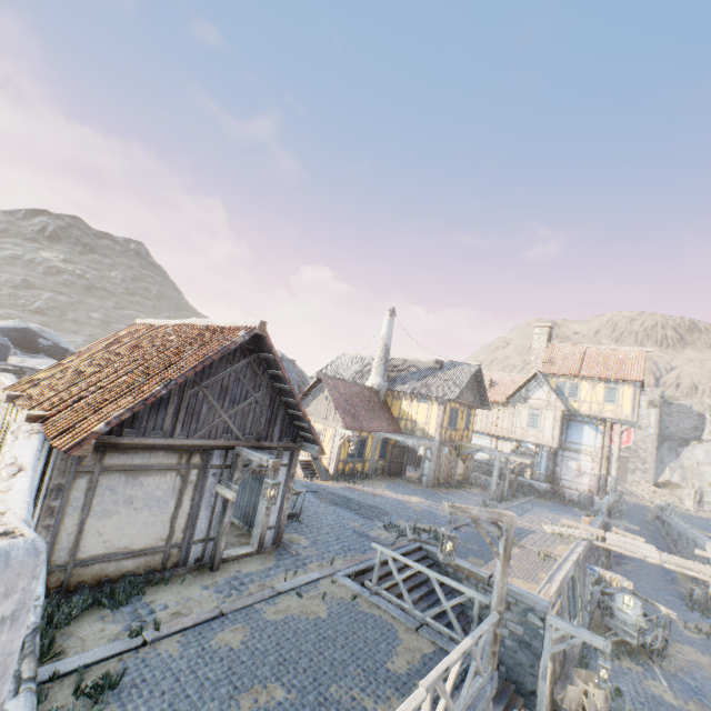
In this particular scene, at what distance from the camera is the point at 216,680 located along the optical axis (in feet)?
18.2

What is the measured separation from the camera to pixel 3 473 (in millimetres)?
4480

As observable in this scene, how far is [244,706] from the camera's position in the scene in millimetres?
5199

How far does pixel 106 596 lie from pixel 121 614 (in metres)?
0.55

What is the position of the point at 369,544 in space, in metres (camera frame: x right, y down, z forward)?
(0.47, 6.37, 11.95)

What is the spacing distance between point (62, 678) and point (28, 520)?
3751 mm

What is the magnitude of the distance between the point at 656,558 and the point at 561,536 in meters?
3.85

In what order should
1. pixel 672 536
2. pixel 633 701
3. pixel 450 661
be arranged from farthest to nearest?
pixel 672 536 → pixel 633 701 → pixel 450 661

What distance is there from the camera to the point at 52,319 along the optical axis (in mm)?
57469

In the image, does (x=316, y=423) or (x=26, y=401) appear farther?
(x=316, y=423)

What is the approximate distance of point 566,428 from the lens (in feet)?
95.5

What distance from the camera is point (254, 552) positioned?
383 inches

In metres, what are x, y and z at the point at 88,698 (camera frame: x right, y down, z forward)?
(-3.66, 4.69, 4.86)

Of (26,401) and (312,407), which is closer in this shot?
(26,401)

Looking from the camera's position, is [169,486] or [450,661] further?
[169,486]

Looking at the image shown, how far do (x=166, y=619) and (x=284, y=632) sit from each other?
87.9 inches

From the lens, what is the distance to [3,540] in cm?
247

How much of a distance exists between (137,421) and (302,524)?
764cm

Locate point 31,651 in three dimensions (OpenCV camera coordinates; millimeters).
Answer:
(-3978, 3637, 4367)

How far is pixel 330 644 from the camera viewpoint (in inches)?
268

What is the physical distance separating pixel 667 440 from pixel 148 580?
69.9 m

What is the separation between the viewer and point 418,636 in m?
7.60

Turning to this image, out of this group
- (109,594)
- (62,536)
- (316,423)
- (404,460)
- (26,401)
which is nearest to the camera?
(62,536)
